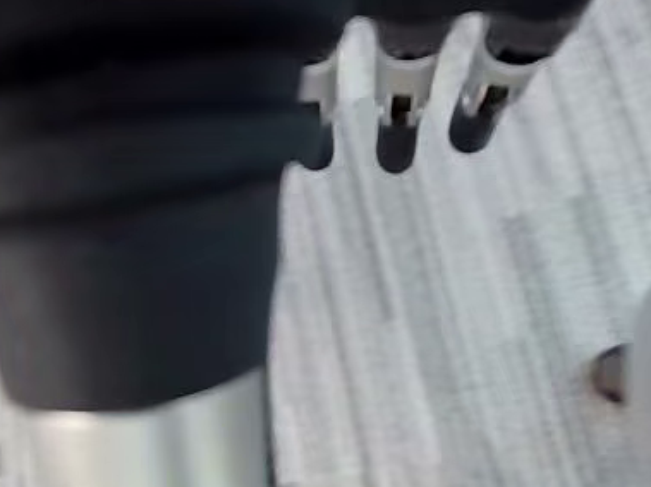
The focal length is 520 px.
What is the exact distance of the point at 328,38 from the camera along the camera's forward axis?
6.4 centimetres

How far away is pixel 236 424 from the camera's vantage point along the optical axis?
60mm

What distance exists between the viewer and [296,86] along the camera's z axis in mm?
62

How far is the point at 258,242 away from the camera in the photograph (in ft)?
0.203

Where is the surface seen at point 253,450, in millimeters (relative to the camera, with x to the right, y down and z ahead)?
(-9, 25, 61)

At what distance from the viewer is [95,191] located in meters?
0.052

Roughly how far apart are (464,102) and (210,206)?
0.379 ft

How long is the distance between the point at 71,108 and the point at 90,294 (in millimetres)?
18

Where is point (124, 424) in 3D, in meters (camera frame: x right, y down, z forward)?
(-0.021, 0.019, 0.053)

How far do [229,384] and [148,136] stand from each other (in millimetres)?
29

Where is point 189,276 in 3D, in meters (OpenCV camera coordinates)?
(-0.015, 0.004, 0.056)

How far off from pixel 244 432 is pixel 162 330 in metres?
0.016

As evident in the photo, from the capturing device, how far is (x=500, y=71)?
0.127 metres

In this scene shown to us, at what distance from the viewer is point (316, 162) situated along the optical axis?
7.7 centimetres

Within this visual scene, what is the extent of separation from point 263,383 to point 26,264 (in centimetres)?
3.0

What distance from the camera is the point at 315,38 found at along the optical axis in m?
0.062

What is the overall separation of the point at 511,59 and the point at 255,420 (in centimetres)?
9.8

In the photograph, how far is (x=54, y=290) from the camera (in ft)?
0.174
